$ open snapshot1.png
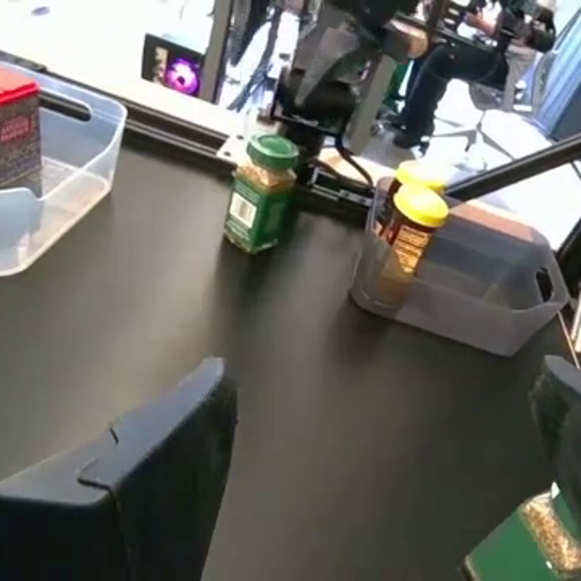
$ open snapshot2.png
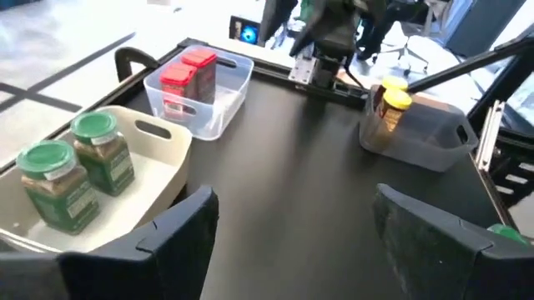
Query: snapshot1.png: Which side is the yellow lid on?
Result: right
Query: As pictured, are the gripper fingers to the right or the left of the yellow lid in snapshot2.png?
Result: left
